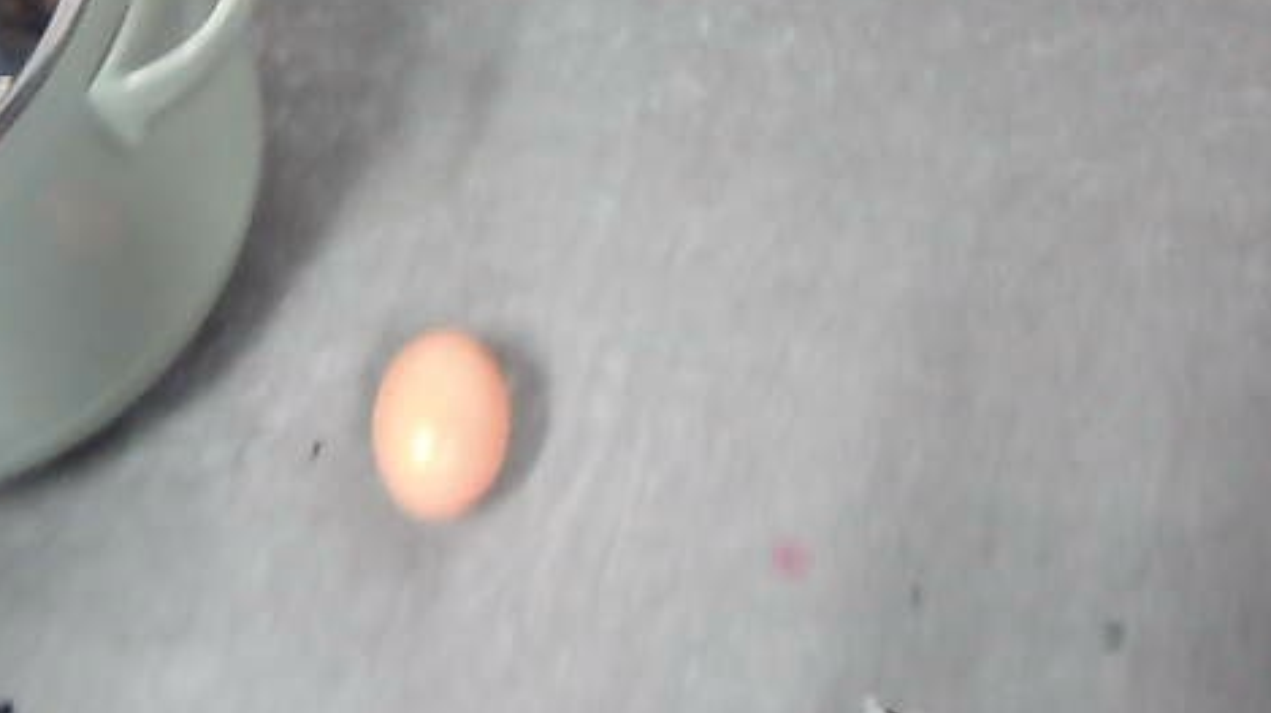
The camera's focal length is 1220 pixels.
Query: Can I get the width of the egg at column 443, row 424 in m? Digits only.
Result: 0.043
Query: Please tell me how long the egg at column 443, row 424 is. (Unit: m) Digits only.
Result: 0.060
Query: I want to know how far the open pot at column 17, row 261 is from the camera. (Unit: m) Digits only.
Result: 0.332
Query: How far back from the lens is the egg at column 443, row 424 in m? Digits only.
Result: 0.363
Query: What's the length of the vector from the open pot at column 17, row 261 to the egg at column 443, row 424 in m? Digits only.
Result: 0.126
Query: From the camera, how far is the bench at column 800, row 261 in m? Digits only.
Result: 0.397
